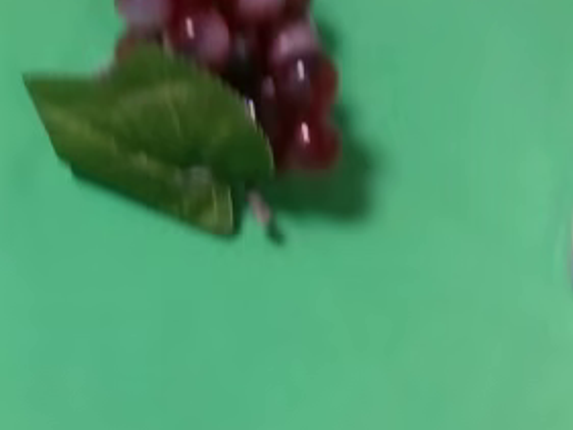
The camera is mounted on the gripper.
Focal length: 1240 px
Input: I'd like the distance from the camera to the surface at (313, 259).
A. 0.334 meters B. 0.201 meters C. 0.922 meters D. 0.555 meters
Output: A
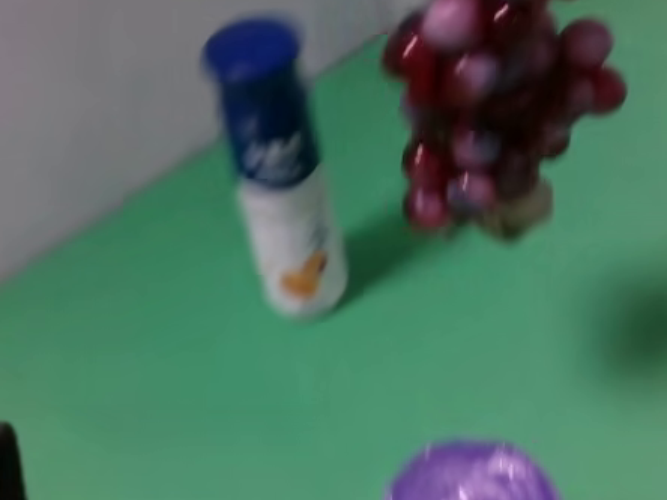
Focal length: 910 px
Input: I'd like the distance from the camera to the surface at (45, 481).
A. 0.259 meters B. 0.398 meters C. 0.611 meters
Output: B
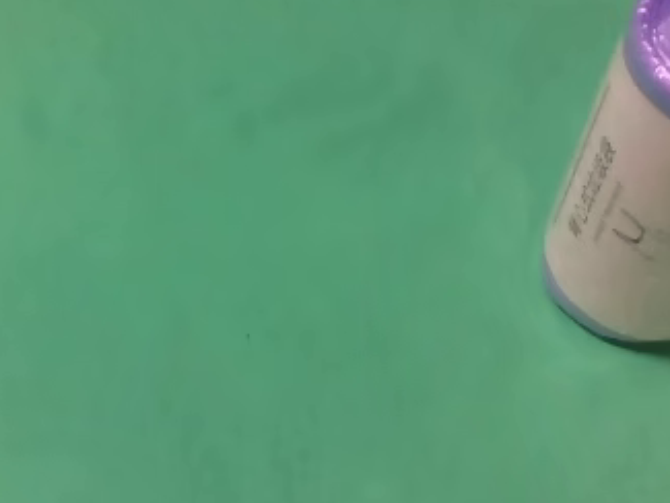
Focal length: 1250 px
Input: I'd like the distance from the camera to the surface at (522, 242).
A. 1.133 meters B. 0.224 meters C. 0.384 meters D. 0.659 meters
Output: C
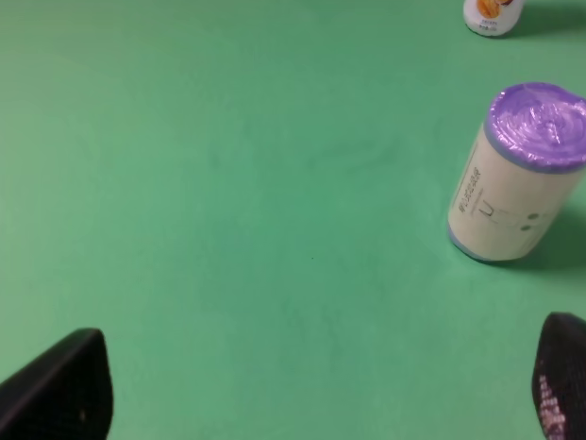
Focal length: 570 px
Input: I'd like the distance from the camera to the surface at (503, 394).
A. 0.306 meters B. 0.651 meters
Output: A
